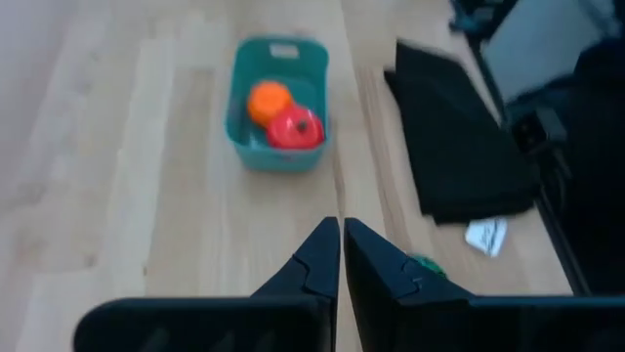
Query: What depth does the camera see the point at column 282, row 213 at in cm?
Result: 32
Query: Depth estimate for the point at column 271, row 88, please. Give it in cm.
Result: 34
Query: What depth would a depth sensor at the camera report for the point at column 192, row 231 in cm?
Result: 30
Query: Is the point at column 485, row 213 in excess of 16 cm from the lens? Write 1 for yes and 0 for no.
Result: 1
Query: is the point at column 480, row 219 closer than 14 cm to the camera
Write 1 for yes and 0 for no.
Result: 0
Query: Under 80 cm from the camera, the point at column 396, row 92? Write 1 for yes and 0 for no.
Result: 1
